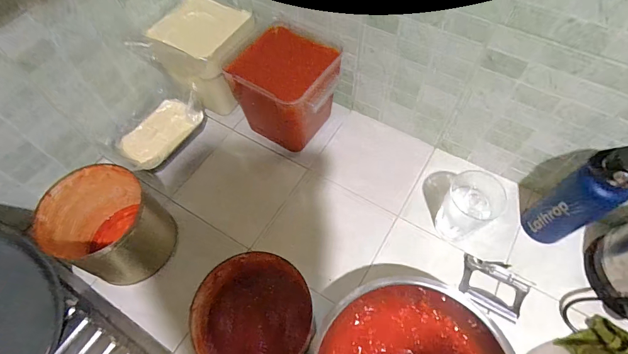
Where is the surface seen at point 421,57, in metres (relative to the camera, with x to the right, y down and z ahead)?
(0.181, -0.202, 0.590)

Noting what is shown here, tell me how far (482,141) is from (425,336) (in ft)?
1.19

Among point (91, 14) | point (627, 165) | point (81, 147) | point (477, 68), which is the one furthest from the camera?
point (81, 147)

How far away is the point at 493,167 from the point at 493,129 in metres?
0.10

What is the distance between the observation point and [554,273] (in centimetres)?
60.7

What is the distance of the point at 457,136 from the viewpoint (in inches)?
26.89

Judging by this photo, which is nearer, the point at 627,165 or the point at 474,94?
the point at 627,165

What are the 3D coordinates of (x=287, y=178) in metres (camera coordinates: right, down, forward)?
(-0.053, 0.003, 0.714)

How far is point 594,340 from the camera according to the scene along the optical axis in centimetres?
53.9

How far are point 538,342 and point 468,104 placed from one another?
1.309ft

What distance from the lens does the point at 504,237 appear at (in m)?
0.64

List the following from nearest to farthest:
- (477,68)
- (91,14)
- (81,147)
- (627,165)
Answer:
(627,165), (477,68), (91,14), (81,147)

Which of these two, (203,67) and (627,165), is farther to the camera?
(203,67)

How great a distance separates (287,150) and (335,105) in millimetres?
169

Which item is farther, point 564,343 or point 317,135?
point 317,135

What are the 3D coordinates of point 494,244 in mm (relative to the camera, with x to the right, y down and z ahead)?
(329, 122, 636)

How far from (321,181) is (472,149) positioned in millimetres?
302

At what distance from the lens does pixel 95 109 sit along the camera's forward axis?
27.84 inches

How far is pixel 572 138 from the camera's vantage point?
1.809 feet

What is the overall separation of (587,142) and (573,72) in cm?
12.9

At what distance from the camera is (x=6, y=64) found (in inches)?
22.03

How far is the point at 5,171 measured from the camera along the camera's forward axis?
0.62 m

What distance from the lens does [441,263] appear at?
62.1 centimetres
